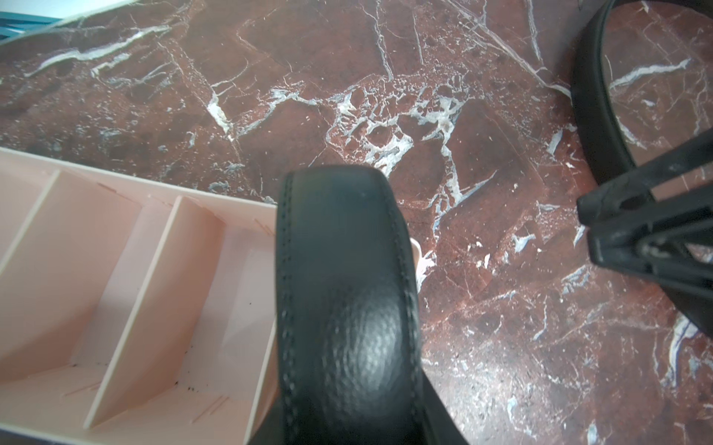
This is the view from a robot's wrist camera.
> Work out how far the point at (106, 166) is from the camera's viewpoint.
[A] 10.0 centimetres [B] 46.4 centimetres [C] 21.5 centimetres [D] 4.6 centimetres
C
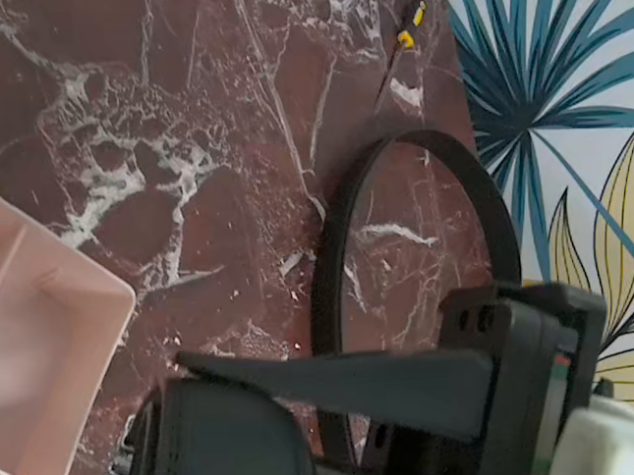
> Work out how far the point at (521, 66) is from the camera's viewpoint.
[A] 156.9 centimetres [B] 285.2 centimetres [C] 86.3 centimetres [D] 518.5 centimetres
C
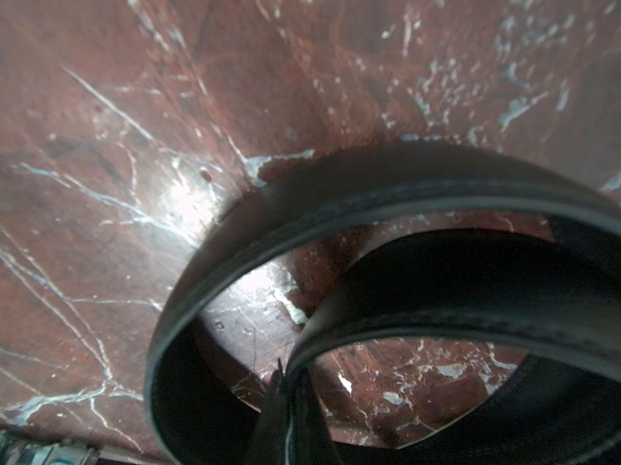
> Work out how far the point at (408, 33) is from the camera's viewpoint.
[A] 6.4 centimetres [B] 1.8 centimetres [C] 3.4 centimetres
A
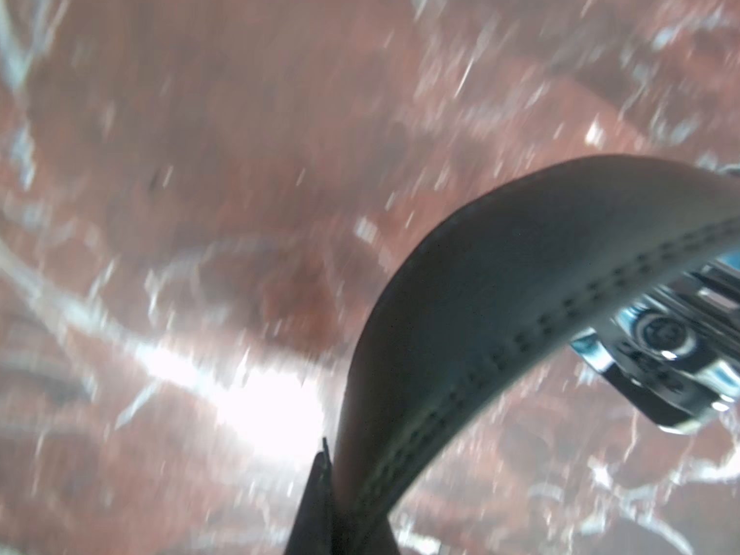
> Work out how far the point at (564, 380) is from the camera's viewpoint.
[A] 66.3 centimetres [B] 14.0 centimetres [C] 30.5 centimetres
B
